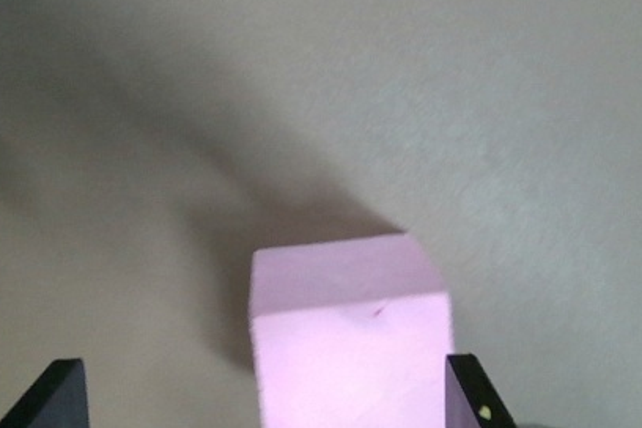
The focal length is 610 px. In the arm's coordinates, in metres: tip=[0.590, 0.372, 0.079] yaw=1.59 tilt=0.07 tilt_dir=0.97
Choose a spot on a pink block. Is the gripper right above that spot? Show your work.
Pink block: pixel (351, 317)
Where the gripper would land: (267, 322)
Error right in the picture ≈ 0.026 m
Error up in the picture ≈ 0.001 m
Picture right, in the arm's axes = (cos(yaw), sin(yaw)) = (cos(1.59), sin(1.59)) = (-0.019, 1.000)
Picture up, in the arm's axes = (-sin(yaw), cos(yaw)) = (-1.000, -0.019)
Move = error right * picture right + error up * picture up = 0.026 * (-0.019, 1.000) + 0.001 * (-1.000, -0.019) = (-0.001, 0.026) m
Goal = tip + move = (0.590, 0.372) + (-0.001, 0.026) = (0.589, 0.398) m
Distance to move = sqrt((-0.001)^2 + 0.026^2) = 0.026 m
Lined up (within 0.02 m)? 0.026 >= 0.02, so no
